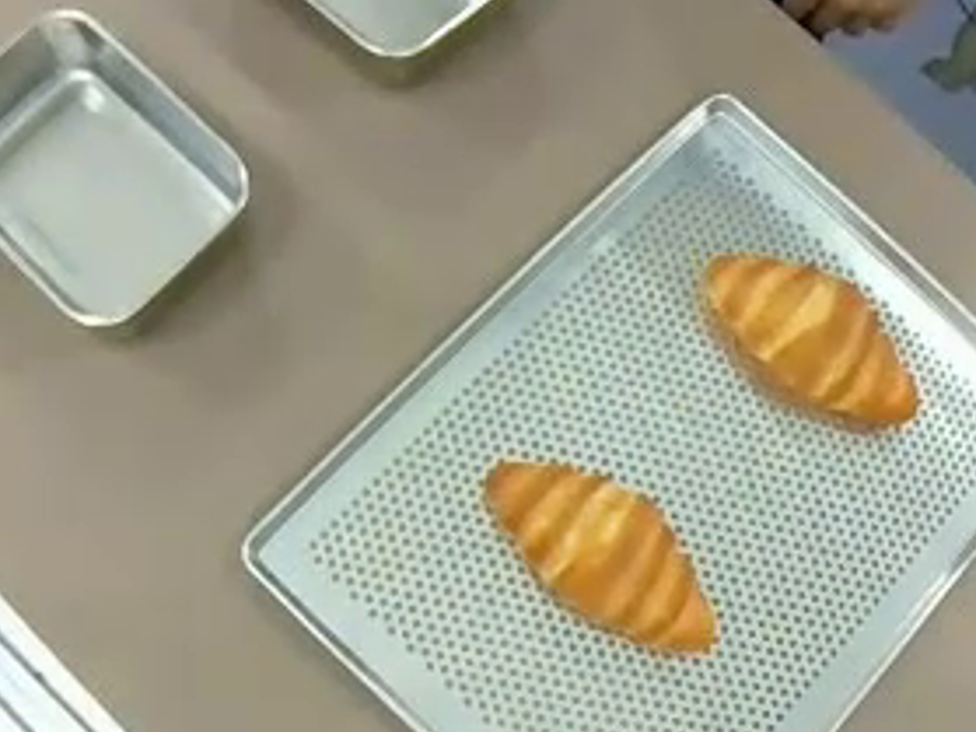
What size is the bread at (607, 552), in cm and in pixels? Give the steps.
Actual size ≈ 13.8 cm
Opposite edges: (486, 484), (711, 612)
Size in the image = √((711 - 486)² + (612 - 484)²) = 259 px
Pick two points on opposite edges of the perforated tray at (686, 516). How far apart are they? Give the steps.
Actual size ≈ 30.7 cm
Opposite edges: (473, 316), (866, 685)
Size in the image = √((866 - 473)² + (685 - 316)²) = 539 px
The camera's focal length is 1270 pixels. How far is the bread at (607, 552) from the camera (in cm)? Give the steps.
Depth = focal length · actual size / size in the image = 1270 · 13.8 / 259 = 67.7 cm
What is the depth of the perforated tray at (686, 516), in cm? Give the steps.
Depth = focal length · actual size / size in the image = 1270 · 30.7 / 539 = 72.3 cm
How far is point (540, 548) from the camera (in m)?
0.657
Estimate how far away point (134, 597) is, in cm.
64.7
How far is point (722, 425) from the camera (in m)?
0.727
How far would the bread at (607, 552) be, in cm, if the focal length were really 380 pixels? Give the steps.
Depth = focal length · actual size / size in the image = 380 · 13.8 / 259 = 20.2 cm
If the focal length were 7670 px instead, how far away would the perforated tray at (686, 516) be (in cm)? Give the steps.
Depth = focal length · actual size / size in the image = 7670 · 30.7 / 539 = 436.9 cm
